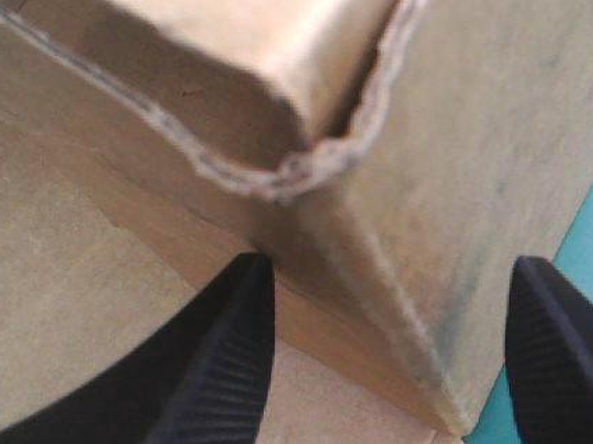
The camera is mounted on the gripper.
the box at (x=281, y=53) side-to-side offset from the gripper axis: left by 1 cm
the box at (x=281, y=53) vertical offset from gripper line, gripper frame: up by 6 cm
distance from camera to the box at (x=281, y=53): 6 cm
